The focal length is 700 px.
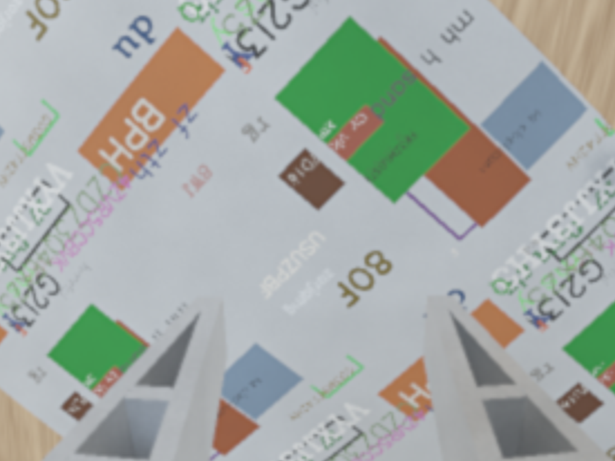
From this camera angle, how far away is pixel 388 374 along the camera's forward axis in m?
0.225

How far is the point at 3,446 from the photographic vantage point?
0.254m

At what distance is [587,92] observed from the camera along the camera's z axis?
0.185m

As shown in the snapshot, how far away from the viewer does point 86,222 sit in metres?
0.210

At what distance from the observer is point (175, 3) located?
7.16 inches

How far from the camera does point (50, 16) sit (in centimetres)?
18.5

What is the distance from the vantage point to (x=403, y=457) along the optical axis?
0.786 ft

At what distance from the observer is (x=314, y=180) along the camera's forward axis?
0.200 m

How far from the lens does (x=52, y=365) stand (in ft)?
0.768
